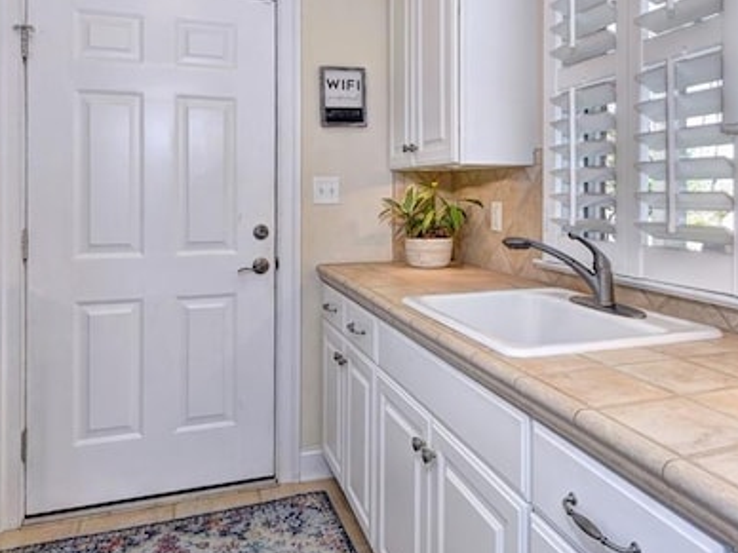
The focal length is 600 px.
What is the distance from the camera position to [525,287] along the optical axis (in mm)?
1861

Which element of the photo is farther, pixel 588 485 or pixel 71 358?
pixel 71 358

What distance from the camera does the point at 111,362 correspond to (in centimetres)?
233

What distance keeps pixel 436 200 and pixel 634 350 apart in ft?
4.65

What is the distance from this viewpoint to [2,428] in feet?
7.26

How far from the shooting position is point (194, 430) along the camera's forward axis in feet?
8.00

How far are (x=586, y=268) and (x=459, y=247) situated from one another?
1.04m

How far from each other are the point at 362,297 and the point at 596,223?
727 millimetres

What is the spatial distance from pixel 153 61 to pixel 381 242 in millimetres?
1154

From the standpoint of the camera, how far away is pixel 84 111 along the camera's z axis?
220 centimetres

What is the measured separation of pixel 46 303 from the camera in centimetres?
224

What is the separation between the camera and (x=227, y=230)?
7.89 ft

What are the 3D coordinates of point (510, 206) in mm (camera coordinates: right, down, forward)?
(512, -257, 2123)

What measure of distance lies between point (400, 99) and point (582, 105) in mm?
898

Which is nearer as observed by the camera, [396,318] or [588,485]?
[588,485]

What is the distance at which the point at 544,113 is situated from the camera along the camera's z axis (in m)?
1.81

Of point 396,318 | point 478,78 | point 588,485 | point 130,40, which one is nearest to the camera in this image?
point 588,485

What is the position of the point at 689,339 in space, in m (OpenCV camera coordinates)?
(0.66, 0.13, 1.22)

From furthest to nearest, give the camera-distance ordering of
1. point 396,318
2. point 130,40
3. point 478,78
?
1. point 130,40
2. point 478,78
3. point 396,318

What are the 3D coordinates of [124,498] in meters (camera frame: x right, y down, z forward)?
(-0.93, 0.85, 2.39)

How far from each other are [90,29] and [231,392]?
58.3 inches

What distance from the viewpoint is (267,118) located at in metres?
2.39

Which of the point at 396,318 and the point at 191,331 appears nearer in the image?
the point at 396,318
